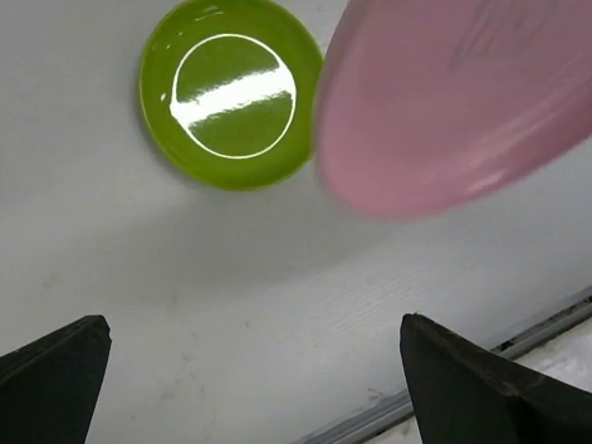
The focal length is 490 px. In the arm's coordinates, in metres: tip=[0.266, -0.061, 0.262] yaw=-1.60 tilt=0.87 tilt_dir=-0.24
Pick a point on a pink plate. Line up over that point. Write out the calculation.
Pink plate: pixel (469, 71)
Spot straight below the gripper: (186, 277)
Offset right in the picture ≈ 0.101 m
Offset up in the picture ≈ 0.097 m
Picture right, in the arm's axes = (cos(yaw), sin(yaw)) = (cos(-1.60), sin(-1.60)) = (-0.029, -1.000)
Picture up, in the arm's axes = (-sin(yaw), cos(yaw)) = (1.000, -0.029)
Move = offset right · picture right + offset up · picture up = 0.101 · (-0.029, -1.000) + 0.097 · (1.000, -0.029) = (0.094, -0.104) m
Target = tip + move = (0.266, -0.061) + (0.094, -0.104) = (0.360, -0.165) m
Distance to move = √(0.094² + (-0.104)²) = 0.140 m
Lined up already (within 0.02 m)? 0.140 ≥ 0.02, so no
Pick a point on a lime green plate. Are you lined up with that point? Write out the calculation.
Lime green plate: pixel (231, 64)
Spot straight below the gripper: (186, 277)
Offset right in the picture ≈ 0.036 m
Offset up in the picture ≈ 0.168 m
Picture right, in the arm's axes = (cos(yaw), sin(yaw)) = (cos(-1.60), sin(-1.60)) = (-0.029, -1.000)
Picture up, in the arm's axes = (-sin(yaw), cos(yaw)) = (1.000, -0.029)
Move = offset right · picture right + offset up · picture up = 0.036 · (-0.029, -1.000) + 0.168 · (1.000, -0.029) = (0.167, -0.041) m
Target = tip + move = (0.266, -0.061) + (0.167, -0.041) = (0.433, -0.102) m
Distance to move = √(0.167² + (-0.041)²) = 0.172 m
Lined up (within 0.02 m)? 0.172 ≥ 0.02, so no
